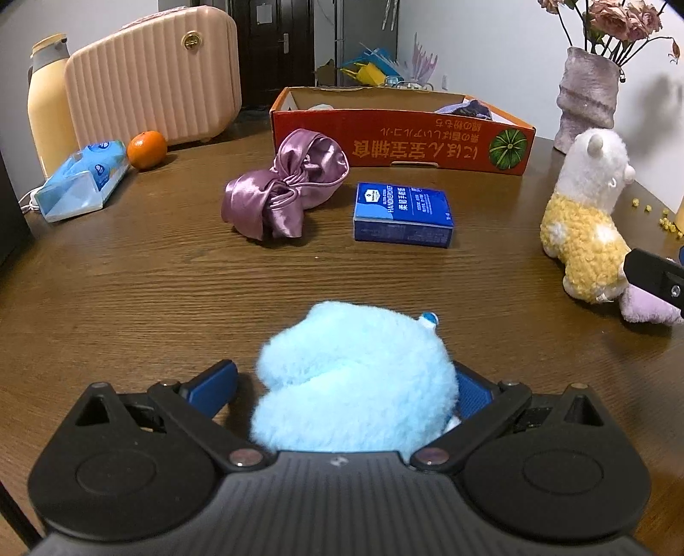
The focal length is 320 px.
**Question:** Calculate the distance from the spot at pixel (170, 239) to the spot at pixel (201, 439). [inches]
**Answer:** Approximately 9.0 inches.

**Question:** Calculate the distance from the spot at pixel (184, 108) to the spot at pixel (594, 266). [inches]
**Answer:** Approximately 21.4 inches.

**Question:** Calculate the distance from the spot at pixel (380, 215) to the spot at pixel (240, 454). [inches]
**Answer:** Approximately 7.6 inches.

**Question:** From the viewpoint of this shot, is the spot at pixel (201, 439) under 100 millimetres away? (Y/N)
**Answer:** Y

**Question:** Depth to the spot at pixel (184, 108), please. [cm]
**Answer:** About 39.9 centimetres.

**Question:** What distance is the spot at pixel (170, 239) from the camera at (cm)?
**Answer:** 24.9 centimetres or so.

